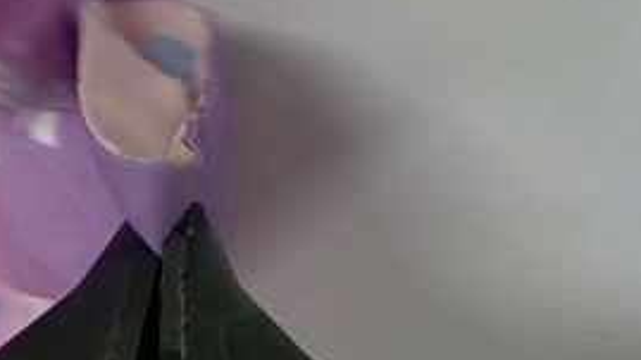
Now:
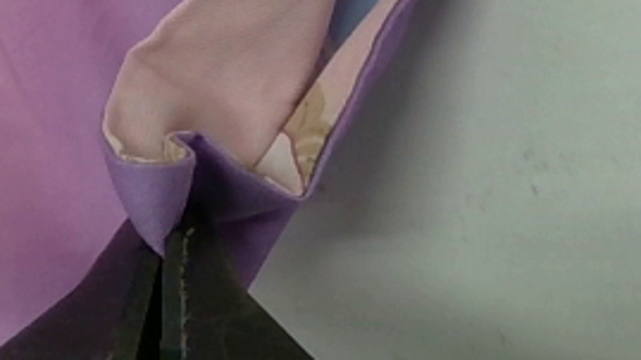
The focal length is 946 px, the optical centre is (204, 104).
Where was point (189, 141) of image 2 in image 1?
moved
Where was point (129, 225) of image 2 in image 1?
on the gripper
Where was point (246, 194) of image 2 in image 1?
moved
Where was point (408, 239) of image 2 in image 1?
out of view
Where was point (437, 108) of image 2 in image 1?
out of view
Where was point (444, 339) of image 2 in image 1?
out of view
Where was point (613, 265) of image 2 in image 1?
out of view
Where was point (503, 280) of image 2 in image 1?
out of view
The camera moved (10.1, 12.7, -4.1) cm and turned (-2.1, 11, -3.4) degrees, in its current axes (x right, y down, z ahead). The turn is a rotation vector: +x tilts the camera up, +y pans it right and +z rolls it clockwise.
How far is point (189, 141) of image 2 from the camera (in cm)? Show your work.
Same point in image 1: it moved, so can't triangulate
Estimated depth: about 13.9 cm
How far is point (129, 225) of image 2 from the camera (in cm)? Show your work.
Same point in image 1: it moves with the camera, so can't triangulate
Estimated depth: about 13.4 cm
